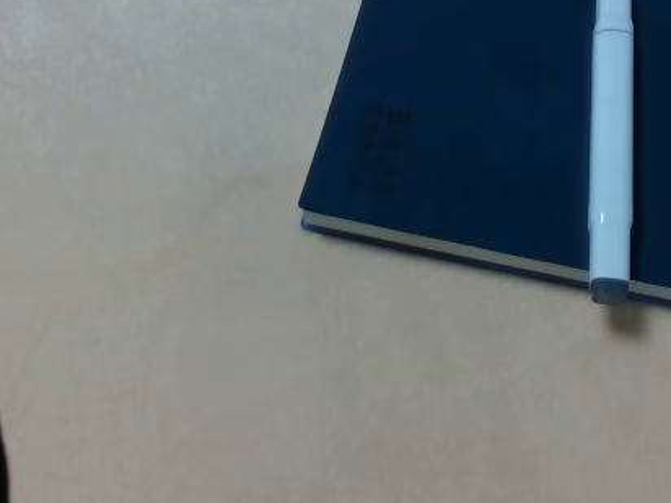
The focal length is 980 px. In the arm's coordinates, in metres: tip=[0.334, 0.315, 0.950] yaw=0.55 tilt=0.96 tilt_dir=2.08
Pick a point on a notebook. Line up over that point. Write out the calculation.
Notebook: at (479, 108)
Spot straight below the gripper: below the image
Offset right in the image ≈ 0.052 m
Offset up in the image ≈ 0.191 m
Image right, in the arm's axes = (cos(yaw), sin(yaw)) = (cos(0.55), sin(0.55)) = (0.853, 0.523)
Image up, in the arm's axes = (-sin(yaw), cos(yaw)) = (-0.523, 0.853)
Move = offset right × image right + offset up × image up = 0.052 × (0.853, 0.523) + 0.191 × (-0.523, 0.853) = (-0.056, 0.190) m
New position = tip + move = (0.334, 0.315) + (-0.056, 0.190) = (0.278, 0.505) m
Distance to move = √((-0.056)² + 0.190²) = 0.198 m
Already lined up (within 0.02 m)? 0.198 ≥ 0.02, so no
